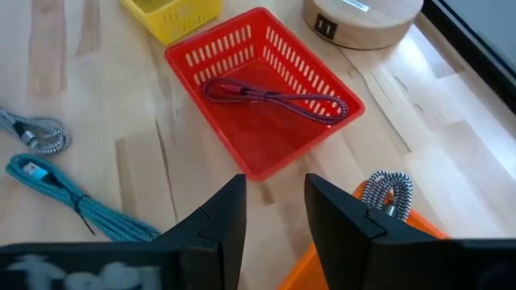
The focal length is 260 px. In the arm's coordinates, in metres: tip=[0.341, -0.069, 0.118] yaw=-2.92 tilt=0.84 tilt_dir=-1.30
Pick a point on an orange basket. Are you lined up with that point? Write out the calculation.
Orange basket: at (305, 279)
Going straight down, the gripper lands at: (276, 235)
Error right in the picture: about 0.021 m
Error up in the picture: about -0.033 m
Picture right, in the arm's axes = (cos(yaw), sin(yaw)) = (cos(-2.92), sin(-2.92)) = (-0.976, -0.220)
Picture up, in the arm's axes = (-sin(yaw), cos(yaw)) = (0.220, -0.976)
Move = error right * picture right + error up * picture up = 0.021 * (-0.976, -0.220) + (-0.033) * (0.220, -0.976) = (-0.028, 0.028) m
Goal = tip + move = (0.341, -0.069) + (-0.028, 0.028) = (0.313, -0.041) m
Distance to move = sqrt((-0.028)^2 + 0.028^2) = 0.040 m
Lined up (within 0.02 m)? 0.040 >= 0.02, so no
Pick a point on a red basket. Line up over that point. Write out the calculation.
Red basket: at (247, 51)
Going straight down, the gripper lands at: (276, 235)
Error right in the picture: about -0.027 m
Error up in the picture: about 0.189 m
Picture right, in the arm's axes = (cos(yaw), sin(yaw)) = (cos(-2.92), sin(-2.92)) = (-0.976, -0.220)
Picture up, in the arm's axes = (-sin(yaw), cos(yaw)) = (0.220, -0.976)
Move = error right * picture right + error up * picture up = -0.027 * (-0.976, -0.220) + 0.189 * (0.220, -0.976) = (0.068, -0.179) m
Goal = tip + move = (0.341, -0.069) + (0.068, -0.179) = (0.409, -0.248) m
Distance to move = sqrt(0.068^2 + (-0.179)^2) = 0.191 m
Already lined up (within 0.02 m)? 0.191 >= 0.02, so no
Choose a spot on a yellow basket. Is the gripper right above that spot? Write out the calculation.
Yellow basket: at (171, 17)
Going straight down, the gripper lands at: (276, 235)
Error right in the picture: about -0.109 m
Error up in the picture: about 0.217 m
Picture right, in the arm's axes = (cos(yaw), sin(yaw)) = (cos(-2.92), sin(-2.92)) = (-0.976, -0.220)
Picture up, in the arm's axes = (-sin(yaw), cos(yaw)) = (0.220, -0.976)
Move = error right * picture right + error up * picture up = -0.109 * (-0.976, -0.220) + 0.217 * (0.220, -0.976) = (0.154, -0.188) m
Goal = tip + move = (0.341, -0.069) + (0.154, -0.188) = (0.495, -0.257) m
Distance to move = sqrt(0.154^2 + (-0.188)^2) = 0.243 m
Lined up (within 0.02 m)? 0.243 >= 0.02, so no
